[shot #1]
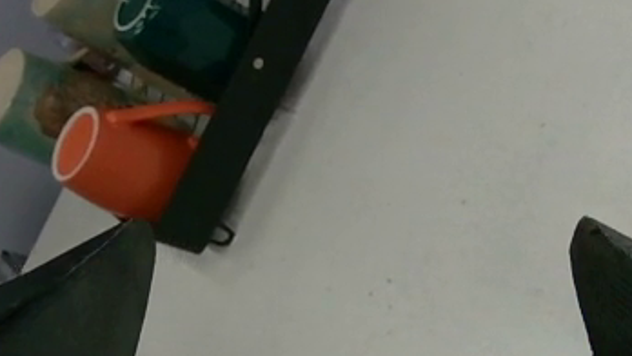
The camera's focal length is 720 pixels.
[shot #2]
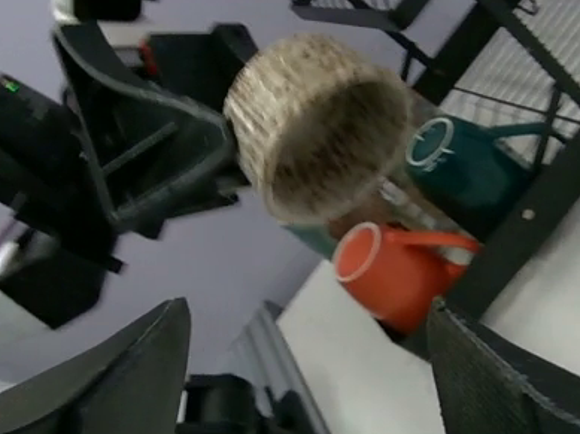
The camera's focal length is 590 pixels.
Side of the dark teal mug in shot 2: right.
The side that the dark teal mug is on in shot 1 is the left.
